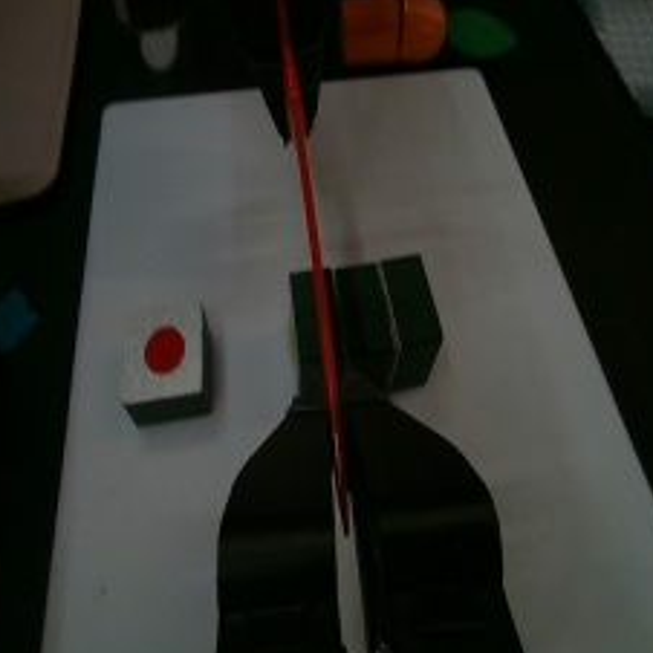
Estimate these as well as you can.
Q1. How far is the spot at column 515, row 264 from where the picture was taken? Tell me briefly.
A1. Looks like 0.276 metres.

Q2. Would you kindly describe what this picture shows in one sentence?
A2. A dim view from a gripper shows a thin red blade-like object above a white board with dark green blocks and a white-topped block with a red dot, with orange and green items in the background.

Q3. Which is closer: the spot at column 590, row 261, the spot at column 535, row 527? Answer in a sentence.
A3. The spot at column 535, row 527 is nearer.

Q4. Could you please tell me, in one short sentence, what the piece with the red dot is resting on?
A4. It is resting on a white board.

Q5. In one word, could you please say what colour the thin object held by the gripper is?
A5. Red

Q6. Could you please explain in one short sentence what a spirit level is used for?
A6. A spirit level is used to check whether a surface is perfectly horizontal or vertical.

Q7. Let me know the depth of the spot at column 556, row 226. Tell me briefly.
A7. Close to 0.292 metres.

Q8. Would you say the spot at column 538, row 209 is behind the white cutting board at column 530, row 469, depth-wise, from the camera's view? Return a boolean.
A8. True

